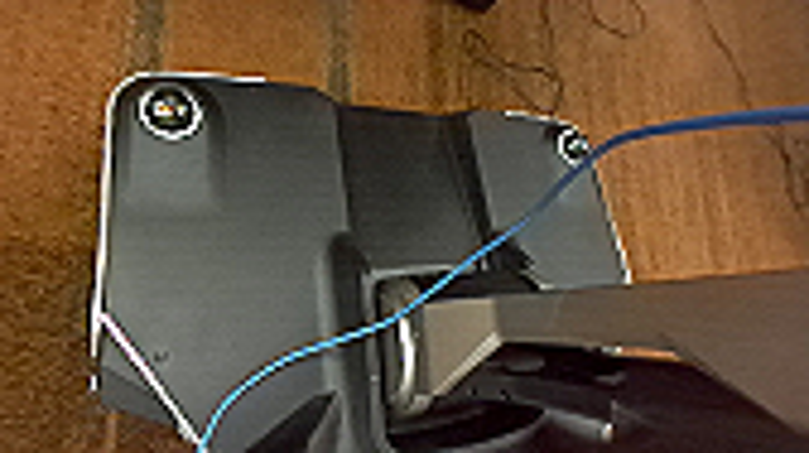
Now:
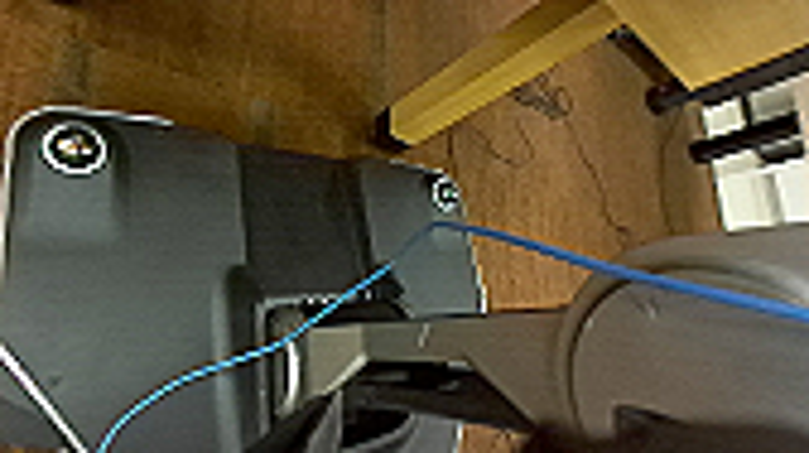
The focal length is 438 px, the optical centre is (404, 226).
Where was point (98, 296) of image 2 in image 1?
[199, 267]
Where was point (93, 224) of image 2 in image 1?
[192, 190]
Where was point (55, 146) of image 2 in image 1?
[151, 111]
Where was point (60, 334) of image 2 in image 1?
[163, 307]
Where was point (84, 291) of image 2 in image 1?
[185, 262]
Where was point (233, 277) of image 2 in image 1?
[335, 247]
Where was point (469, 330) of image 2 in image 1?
[676, 304]
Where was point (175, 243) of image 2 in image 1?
[274, 210]
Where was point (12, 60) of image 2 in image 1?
[125, 43]
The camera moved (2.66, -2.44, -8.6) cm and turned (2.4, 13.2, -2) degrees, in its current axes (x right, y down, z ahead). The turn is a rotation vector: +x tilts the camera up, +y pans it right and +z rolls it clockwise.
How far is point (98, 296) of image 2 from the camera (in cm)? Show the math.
Match in image 1: (199, 267)
Lens distortion: small
Corrected for the turn = (199, 267) rotated by (-2.4, -13.2, 2) degrees = (55, 283)
Parallax in x = 55 - 98 = -43 px
Pixels from centre = 55 - 404 = -349 px
Depth = (focal length · move right - pixels from centre · move ahead) / parallax = (438 · 2.66 - (-349) · (-8.6)) / (-43) = (1165.08 - 3001.4) / (-43) = -1836.32 / (-43) = 42.7 cm
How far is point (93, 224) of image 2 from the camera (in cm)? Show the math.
Match in image 1: (192, 190)
Lens distortion: small
Corrected for the turn = (192, 190) rotated by (-2.4, -13.2, 2) degrees = (51, 194)
Parallax in x = 51 - 93 = -42 px
Pixels from centre = 51 - 404 = -353 px
Depth = (focal length · move right - pixels from centre · move ahead) / parallax = (438 · 2.66 - (-353) · (-8.6)) / (-42) = (1165.08 - 3035.8) / (-42) = -1870.72 / (-42) = 44.5 cm
